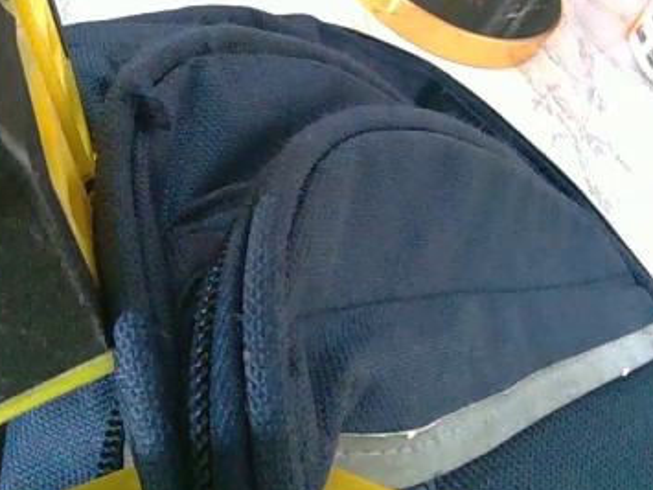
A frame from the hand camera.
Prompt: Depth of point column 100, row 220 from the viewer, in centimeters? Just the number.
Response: 8.1

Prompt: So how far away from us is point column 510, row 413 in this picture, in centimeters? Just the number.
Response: 20.2

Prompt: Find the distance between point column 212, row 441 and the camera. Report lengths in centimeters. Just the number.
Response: 7.2

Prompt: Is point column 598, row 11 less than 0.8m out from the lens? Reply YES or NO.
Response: YES

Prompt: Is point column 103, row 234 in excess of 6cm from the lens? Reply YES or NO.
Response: YES

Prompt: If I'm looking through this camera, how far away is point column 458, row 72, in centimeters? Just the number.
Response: 42.3

